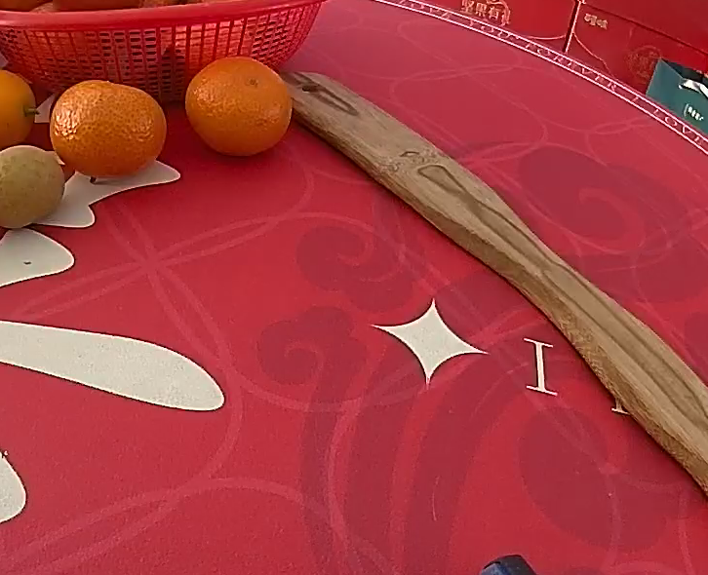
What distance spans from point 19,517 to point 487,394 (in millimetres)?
100

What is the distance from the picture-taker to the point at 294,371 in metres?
0.126

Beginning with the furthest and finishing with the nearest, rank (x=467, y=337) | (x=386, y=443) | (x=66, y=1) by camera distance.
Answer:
(x=66, y=1)
(x=467, y=337)
(x=386, y=443)

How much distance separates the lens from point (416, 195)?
0.169 metres

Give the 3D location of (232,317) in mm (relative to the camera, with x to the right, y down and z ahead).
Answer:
(-27, 7, 134)

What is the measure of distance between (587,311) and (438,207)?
0.049 meters

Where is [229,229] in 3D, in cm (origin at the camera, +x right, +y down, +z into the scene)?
(-3.2, -1.6, 15.6)

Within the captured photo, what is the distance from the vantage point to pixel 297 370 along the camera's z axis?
127 millimetres

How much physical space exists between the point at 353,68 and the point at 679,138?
0.558 feet

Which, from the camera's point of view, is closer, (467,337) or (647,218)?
(467,337)

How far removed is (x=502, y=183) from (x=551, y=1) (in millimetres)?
1054

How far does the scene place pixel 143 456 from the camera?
0.105 meters

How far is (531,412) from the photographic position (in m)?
0.130

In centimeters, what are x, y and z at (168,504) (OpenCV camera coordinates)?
(-3.3, 3.9, 9.9)

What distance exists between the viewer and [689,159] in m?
0.258

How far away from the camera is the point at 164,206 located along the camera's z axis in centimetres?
15.9

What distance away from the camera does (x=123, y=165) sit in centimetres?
15.5

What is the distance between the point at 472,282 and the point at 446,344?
0.081 feet

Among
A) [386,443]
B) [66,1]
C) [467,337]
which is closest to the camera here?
[386,443]

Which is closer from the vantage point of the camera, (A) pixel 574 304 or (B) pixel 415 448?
(B) pixel 415 448

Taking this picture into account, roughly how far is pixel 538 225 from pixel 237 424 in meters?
0.116

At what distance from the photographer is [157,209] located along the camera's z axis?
6.21 inches

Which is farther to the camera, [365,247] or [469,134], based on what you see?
[469,134]
